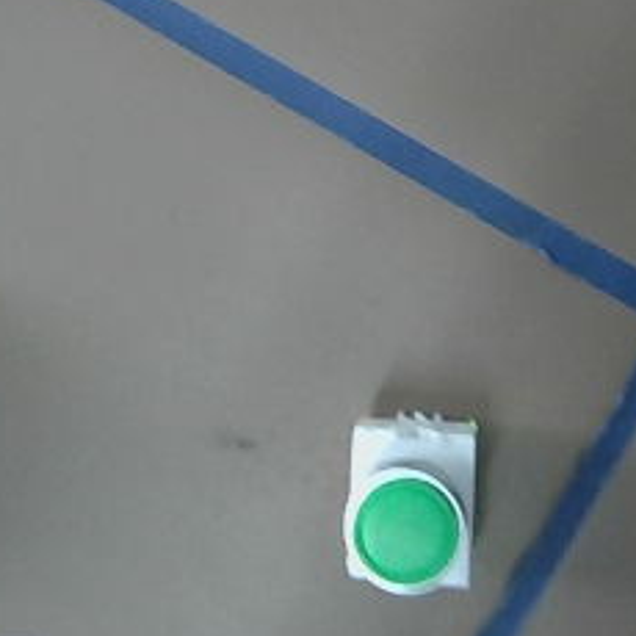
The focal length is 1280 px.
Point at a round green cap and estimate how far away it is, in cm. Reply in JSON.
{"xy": [405, 529], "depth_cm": 31.1}
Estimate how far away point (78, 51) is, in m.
0.359
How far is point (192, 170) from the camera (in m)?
0.354
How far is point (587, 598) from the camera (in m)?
0.339
